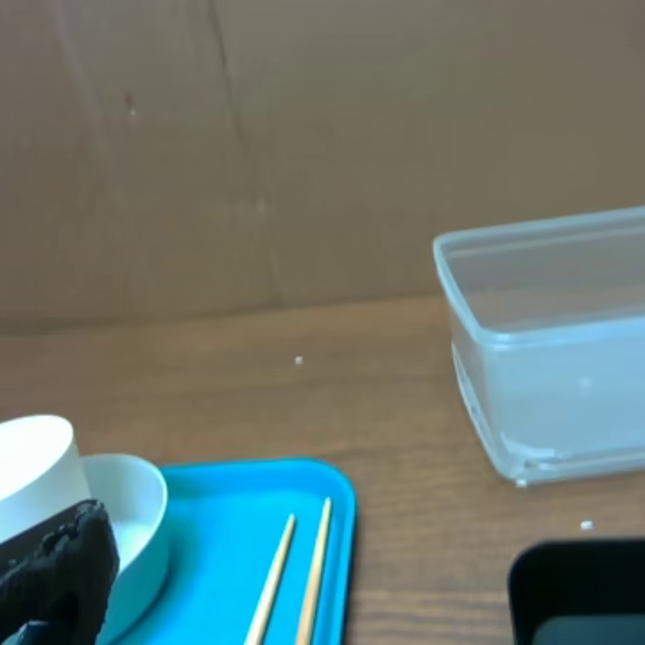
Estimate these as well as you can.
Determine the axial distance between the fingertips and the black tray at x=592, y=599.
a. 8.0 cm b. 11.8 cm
b.

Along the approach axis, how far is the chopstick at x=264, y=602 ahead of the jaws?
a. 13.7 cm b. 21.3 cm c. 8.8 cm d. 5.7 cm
a.

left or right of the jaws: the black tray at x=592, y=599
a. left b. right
b.

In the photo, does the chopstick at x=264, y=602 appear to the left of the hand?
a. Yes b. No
a.

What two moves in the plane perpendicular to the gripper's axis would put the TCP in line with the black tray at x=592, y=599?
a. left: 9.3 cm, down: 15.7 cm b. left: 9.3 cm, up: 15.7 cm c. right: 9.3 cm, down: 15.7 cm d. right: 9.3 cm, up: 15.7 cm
c.

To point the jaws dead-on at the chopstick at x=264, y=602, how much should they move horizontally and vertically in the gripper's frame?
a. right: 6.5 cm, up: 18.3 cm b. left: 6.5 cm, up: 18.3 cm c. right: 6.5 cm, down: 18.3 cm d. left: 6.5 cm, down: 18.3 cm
d.

